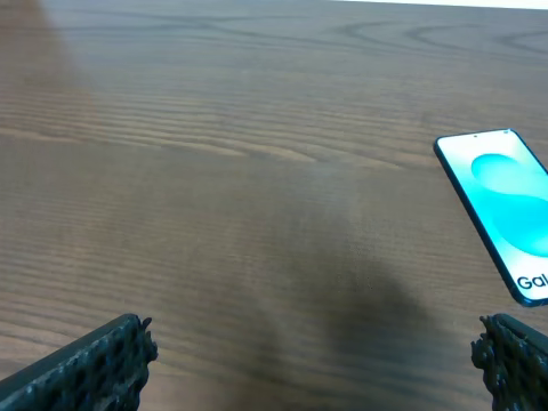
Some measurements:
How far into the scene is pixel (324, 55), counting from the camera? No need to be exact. 43 cm.
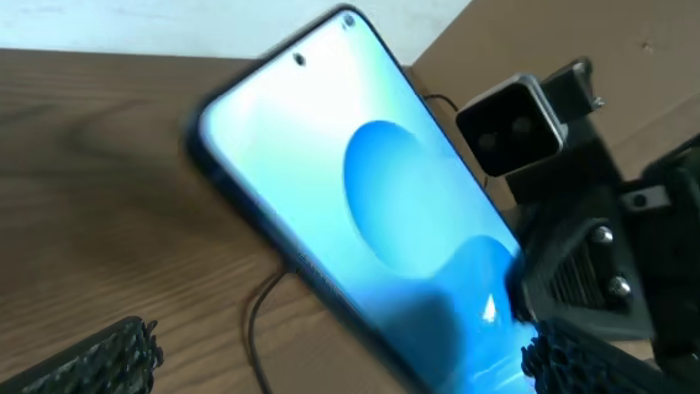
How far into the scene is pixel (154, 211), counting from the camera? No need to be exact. 35 cm.
